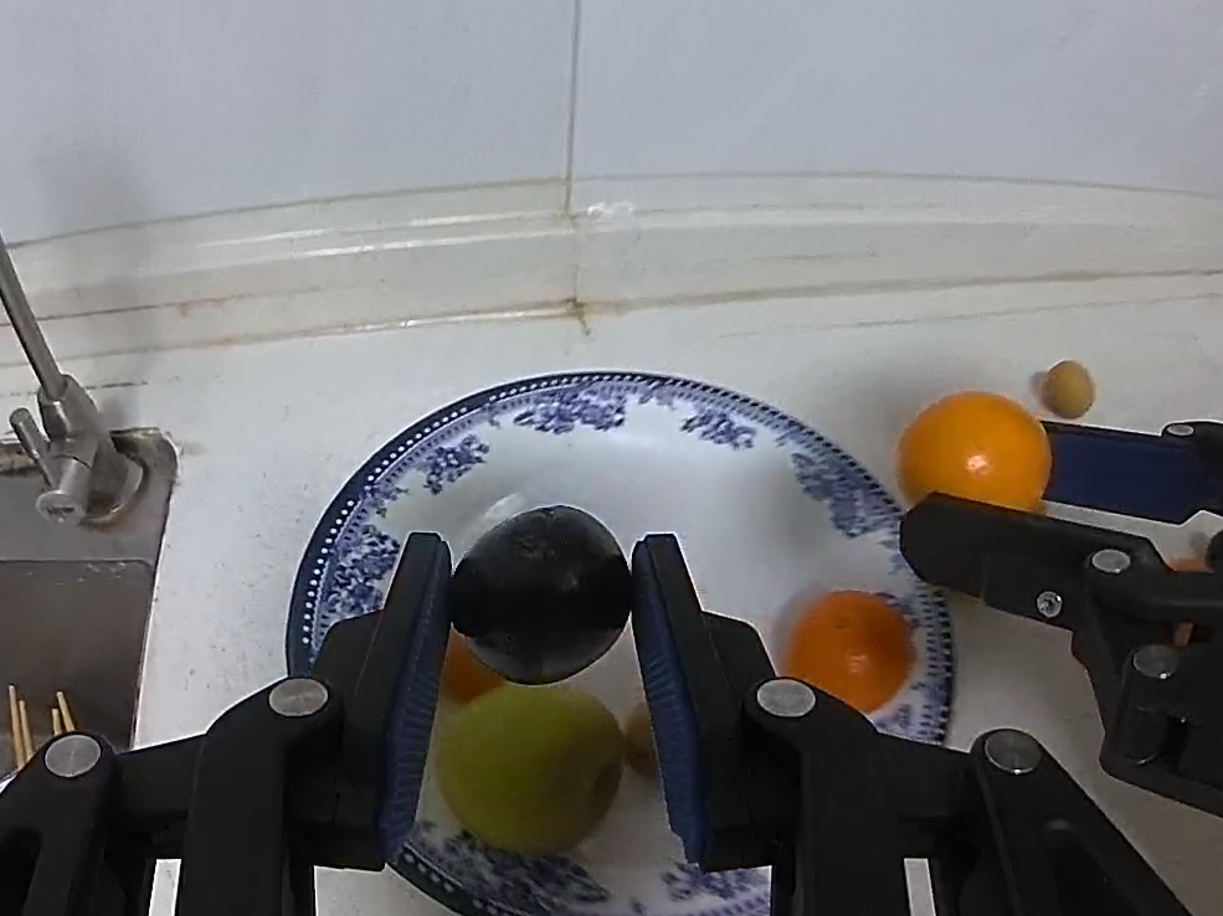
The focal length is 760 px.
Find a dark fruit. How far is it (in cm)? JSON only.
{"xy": [545, 591], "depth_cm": 11.1}
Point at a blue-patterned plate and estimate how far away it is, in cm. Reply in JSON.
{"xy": [780, 518], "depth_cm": 26.7}
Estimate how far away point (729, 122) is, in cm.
32.8
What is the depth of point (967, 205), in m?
0.37
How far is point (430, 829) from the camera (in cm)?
17.6
